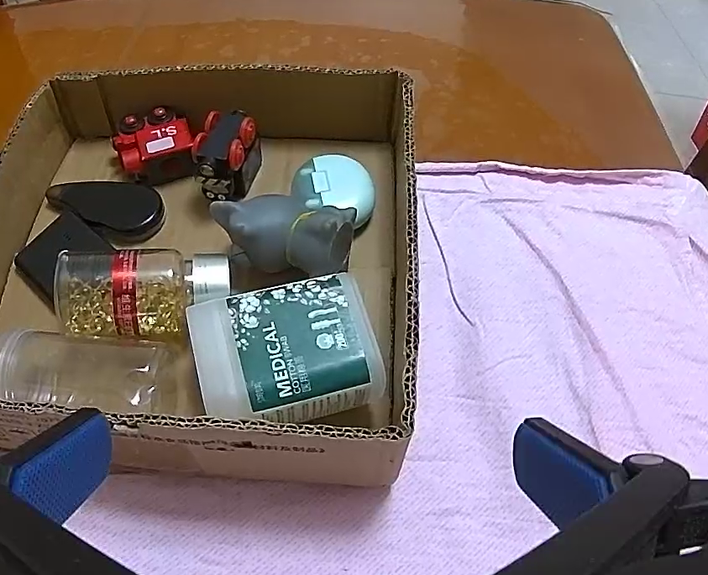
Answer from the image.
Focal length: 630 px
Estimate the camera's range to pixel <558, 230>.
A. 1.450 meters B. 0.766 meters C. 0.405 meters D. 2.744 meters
C. 0.405 meters
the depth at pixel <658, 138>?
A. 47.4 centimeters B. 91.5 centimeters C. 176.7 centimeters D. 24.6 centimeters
A. 47.4 centimeters
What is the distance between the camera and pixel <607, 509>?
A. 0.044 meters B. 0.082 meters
B. 0.082 meters
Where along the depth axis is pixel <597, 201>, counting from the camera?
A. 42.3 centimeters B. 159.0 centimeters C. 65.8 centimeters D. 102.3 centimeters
A. 42.3 centimeters
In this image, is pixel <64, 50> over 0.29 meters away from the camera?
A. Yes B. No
A. Yes
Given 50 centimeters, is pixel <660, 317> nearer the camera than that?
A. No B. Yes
B. Yes
